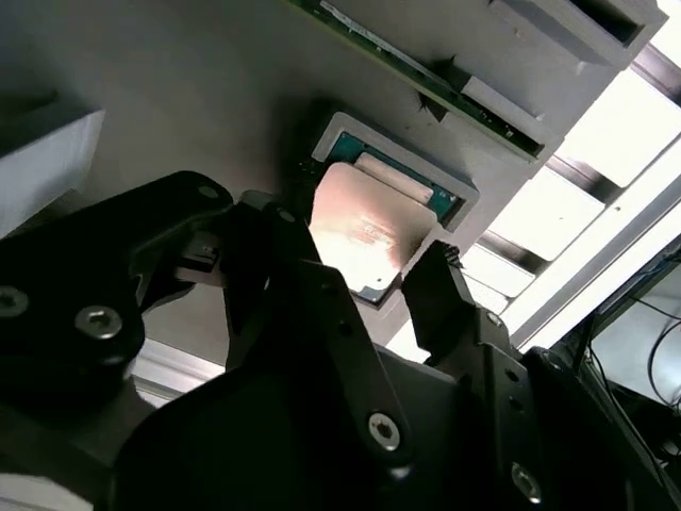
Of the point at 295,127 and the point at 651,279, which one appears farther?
the point at 651,279

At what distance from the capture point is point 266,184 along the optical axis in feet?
0.51

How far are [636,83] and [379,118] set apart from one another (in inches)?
3.50

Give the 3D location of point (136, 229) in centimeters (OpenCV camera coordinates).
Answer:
(-4.1, -0.5, 8.5)

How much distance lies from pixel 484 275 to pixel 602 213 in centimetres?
5.2

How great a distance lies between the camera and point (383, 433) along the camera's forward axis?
63mm

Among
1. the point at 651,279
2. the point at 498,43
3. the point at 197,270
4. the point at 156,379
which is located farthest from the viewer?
the point at 651,279

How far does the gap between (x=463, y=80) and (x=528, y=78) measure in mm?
31

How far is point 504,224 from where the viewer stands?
17.1 centimetres

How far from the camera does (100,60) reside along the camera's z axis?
132 millimetres

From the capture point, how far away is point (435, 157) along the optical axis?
147mm

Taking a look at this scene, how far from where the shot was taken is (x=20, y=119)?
119 mm

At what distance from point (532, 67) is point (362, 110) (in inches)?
2.17

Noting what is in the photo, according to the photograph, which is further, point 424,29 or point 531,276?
point 531,276

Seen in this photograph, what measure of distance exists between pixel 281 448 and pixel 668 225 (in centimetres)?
18.5

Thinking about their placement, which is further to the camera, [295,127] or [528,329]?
[528,329]

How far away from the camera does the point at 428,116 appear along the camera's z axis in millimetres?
141

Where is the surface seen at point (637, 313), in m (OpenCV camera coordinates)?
(0.796, 0.159, 1.110)

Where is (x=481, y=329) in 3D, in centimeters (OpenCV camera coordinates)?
(3.7, 2.0, 11.0)

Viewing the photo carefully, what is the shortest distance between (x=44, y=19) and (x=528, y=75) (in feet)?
0.49

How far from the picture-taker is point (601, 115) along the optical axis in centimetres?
14.8

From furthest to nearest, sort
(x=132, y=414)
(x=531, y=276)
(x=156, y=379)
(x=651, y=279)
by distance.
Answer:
1. (x=651, y=279)
2. (x=156, y=379)
3. (x=531, y=276)
4. (x=132, y=414)

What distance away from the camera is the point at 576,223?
0.562 feet
